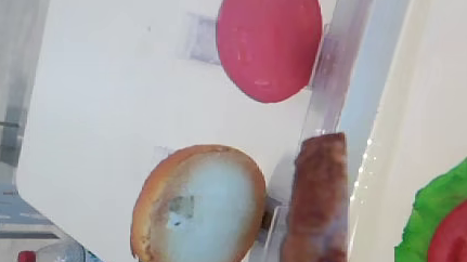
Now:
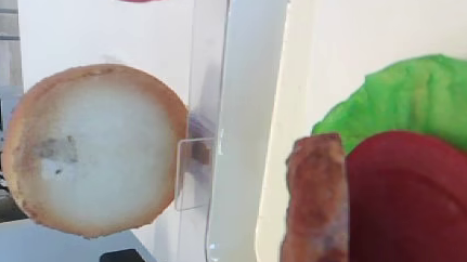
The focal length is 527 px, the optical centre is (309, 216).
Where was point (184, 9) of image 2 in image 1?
[261, 114]
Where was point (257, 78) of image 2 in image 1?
[348, 163]
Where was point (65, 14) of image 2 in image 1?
[103, 112]
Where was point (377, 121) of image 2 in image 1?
out of view
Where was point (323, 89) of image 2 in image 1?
[404, 171]
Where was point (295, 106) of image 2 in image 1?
[375, 184]
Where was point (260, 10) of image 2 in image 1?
[359, 116]
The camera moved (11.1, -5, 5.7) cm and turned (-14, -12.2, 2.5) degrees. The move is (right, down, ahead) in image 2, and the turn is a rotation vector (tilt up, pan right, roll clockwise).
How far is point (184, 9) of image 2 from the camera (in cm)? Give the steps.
In image 1: (261, 114)
Lens distortion: small
Without the rotation = (261, 114) rotated by (14, 12.2, -2.5) degrees = (367, -30)
Shift in x = 367 - 184 = 183 px
Pixels from centre = 367 - 309 = 58 px
Depth = (focal length * move right - pixels from centre * move ahead) / shift = (527 * 11.1 - 58 * 5.7) / 183 = (5849.7 - 330.6) / 183 = 5519.1 / 183 = 30.2 cm
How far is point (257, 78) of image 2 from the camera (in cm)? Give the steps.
In image 1: (348, 163)
Lens distortion: small
Without the rotation = (348, 163) rotated by (14, 12.2, -2.5) degrees = (465, 17)
Shift in x = 465 - 257 = 208 px
Pixels from centre = 465 - 309 = 156 px
Depth = (focal length * move right - pixels from centre * move ahead) / shift = (527 * 11.1 - 156 * 5.7) / 208 = (5849.7 - 889.2) / 208 = 4960.5 / 208 = 23.8 cm
